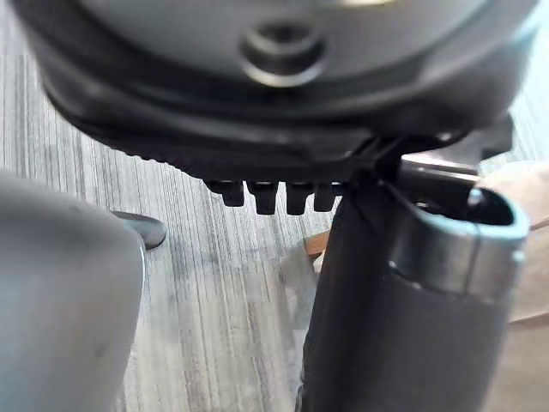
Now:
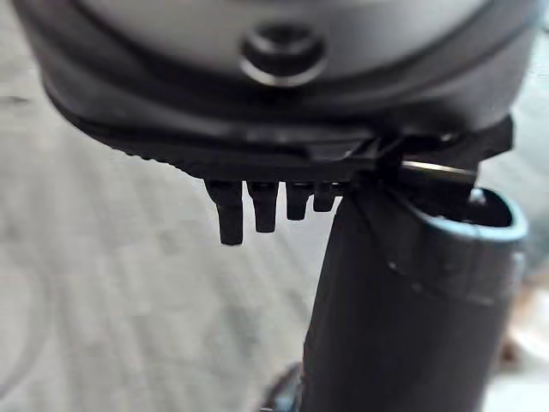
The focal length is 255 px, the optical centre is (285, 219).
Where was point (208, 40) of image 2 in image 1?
moved
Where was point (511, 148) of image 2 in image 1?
on the gripper
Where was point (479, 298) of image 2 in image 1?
on the gripper
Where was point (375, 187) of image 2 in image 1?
on the gripper
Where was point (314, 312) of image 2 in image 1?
on the gripper
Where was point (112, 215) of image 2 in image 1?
hidden
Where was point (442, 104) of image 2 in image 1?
on the gripper
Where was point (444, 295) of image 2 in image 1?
on the gripper
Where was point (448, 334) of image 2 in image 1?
on the gripper
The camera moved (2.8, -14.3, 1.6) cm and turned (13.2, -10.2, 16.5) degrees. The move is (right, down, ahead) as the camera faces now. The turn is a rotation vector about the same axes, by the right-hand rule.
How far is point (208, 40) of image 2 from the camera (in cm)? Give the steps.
Match in image 1: it moved, so can't triangulate
Depth ≈ 4.3 cm
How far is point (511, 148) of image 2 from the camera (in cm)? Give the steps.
Match in image 1: it moves with the camera, so can't triangulate
Depth ≈ 5.9 cm
